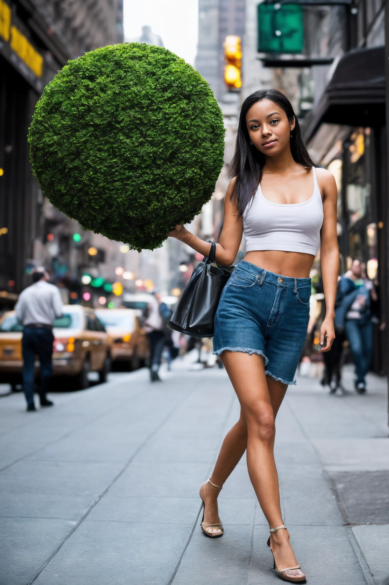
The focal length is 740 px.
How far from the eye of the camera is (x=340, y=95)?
10759 millimetres

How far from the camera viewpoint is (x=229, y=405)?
10366 millimetres

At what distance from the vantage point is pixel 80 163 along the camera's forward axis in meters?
3.16

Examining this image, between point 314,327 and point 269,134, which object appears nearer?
point 269,134

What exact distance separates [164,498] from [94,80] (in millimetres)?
2778

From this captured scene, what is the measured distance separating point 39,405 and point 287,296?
7.79 metres

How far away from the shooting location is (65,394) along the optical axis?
41.2 feet

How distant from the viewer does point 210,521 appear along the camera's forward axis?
152 inches

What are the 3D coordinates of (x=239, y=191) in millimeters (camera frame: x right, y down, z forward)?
(213, -477, 3470)

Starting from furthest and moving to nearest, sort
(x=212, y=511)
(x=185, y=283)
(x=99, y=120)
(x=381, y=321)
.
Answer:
(x=185, y=283), (x=381, y=321), (x=212, y=511), (x=99, y=120)

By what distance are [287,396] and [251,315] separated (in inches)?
326

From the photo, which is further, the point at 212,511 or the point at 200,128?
the point at 212,511

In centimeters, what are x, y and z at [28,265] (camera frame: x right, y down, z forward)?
(-576, -93, 2564)

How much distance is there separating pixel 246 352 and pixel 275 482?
0.58m

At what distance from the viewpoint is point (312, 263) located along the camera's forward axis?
11.5 ft

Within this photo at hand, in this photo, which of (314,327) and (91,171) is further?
(314,327)

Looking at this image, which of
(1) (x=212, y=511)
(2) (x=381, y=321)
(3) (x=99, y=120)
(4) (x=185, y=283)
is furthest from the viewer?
(4) (x=185, y=283)

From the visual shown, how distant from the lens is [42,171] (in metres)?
3.28

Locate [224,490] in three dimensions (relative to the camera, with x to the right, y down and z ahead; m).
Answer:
(0.20, 1.36, 5.08)

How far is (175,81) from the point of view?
3196 mm

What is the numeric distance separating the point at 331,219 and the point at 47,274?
764 cm

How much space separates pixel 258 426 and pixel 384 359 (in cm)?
1155

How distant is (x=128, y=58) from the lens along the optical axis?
10.5 feet
